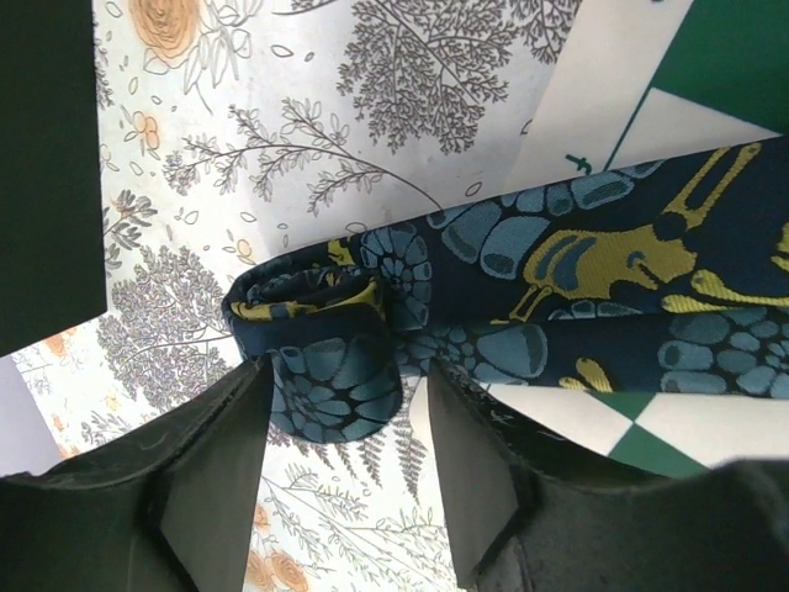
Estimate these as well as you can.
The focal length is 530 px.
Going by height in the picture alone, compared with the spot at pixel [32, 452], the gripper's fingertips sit higher.
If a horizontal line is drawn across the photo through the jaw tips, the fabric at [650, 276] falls above it.
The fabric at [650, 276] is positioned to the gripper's right.
